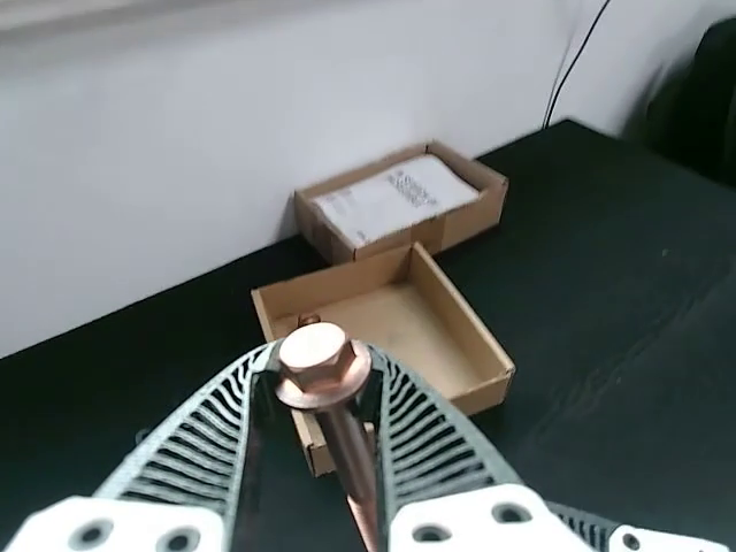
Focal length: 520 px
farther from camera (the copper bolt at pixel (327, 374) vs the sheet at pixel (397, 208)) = The sheet.
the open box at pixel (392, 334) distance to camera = 430mm.
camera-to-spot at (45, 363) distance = 406mm.
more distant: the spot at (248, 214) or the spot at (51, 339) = The spot at (248, 214).
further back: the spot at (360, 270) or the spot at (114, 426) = The spot at (360, 270).
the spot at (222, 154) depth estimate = 446mm.
